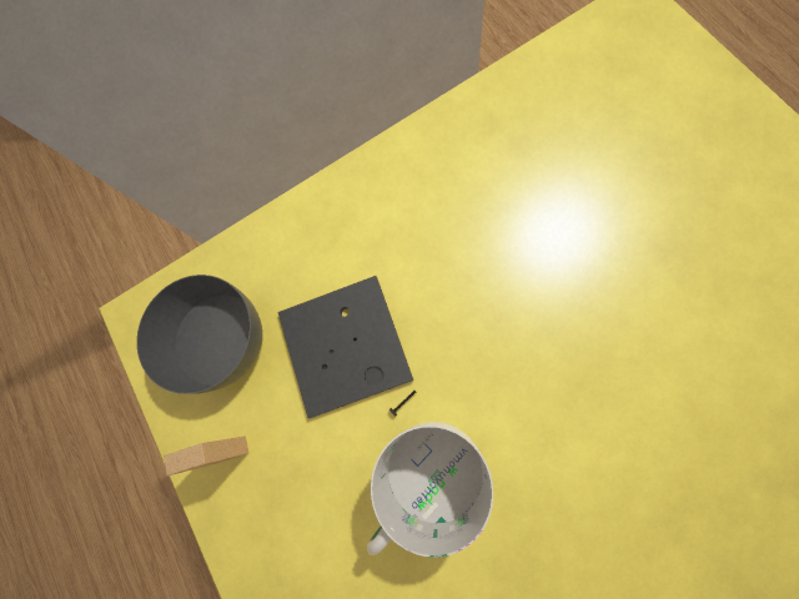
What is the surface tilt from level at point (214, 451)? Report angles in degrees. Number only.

90

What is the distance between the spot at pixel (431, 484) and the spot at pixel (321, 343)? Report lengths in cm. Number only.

17.6

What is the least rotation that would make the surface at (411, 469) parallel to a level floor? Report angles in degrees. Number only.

0

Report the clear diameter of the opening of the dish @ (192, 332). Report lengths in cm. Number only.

11.6

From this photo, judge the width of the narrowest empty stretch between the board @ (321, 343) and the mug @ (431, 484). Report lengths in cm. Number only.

4.2

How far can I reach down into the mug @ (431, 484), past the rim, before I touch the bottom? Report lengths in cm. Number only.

8.5

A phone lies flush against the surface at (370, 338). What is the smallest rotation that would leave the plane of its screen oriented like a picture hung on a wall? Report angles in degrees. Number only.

90

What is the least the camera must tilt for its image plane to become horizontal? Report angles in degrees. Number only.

15

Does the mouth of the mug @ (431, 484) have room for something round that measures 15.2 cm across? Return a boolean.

false

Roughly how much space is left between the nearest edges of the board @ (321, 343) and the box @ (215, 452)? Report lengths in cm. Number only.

7.0

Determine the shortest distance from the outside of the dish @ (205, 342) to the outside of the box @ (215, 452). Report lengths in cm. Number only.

4.8

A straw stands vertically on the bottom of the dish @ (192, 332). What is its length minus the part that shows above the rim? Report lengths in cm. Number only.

4.8

